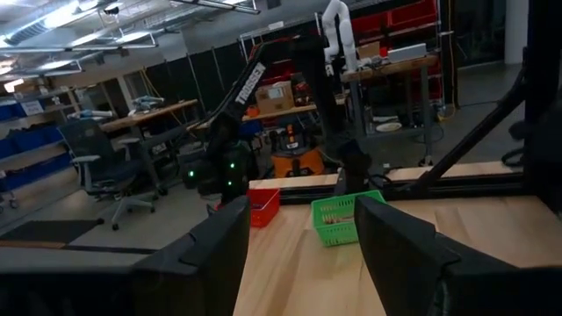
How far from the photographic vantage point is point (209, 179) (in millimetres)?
601

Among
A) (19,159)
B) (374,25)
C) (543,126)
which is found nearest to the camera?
(543,126)

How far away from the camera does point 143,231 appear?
8.838ft

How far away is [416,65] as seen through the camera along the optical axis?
7.313 ft

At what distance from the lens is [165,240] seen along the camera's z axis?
8.021ft

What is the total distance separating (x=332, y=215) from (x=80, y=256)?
8.853ft

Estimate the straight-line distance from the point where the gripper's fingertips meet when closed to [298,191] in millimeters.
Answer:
716

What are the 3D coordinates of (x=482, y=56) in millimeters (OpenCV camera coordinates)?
(3241, -1687, 4570)

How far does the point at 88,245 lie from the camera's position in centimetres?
263.0

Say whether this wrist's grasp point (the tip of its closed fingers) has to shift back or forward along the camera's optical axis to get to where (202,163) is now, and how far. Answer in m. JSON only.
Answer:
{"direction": "forward", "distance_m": 0.471}

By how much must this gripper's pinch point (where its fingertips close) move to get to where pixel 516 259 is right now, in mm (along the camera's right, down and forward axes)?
(361, 138, 337)

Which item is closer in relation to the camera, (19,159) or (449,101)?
(449,101)

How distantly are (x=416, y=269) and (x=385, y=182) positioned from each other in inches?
27.41

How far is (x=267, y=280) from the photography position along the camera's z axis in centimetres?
53.4

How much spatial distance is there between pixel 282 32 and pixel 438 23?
1.975 meters

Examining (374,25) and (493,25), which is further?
(493,25)

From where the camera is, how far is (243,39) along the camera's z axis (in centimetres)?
420.6

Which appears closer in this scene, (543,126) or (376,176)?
(543,126)

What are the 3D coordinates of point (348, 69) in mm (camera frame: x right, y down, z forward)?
(564, -786, 2460)

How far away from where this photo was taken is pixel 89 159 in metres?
2.669

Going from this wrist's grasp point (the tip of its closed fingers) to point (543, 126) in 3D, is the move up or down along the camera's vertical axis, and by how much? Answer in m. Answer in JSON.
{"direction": "up", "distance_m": 0.083}

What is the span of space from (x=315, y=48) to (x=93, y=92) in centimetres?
540.3

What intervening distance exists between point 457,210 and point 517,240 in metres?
0.123

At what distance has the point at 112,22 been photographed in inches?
188.13

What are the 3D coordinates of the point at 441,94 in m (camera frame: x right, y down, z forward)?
(1.968, -0.822, 3.513)

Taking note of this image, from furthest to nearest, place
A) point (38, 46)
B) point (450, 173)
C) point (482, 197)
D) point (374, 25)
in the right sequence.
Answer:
point (38, 46) > point (374, 25) > point (450, 173) > point (482, 197)

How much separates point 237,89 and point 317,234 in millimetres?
359
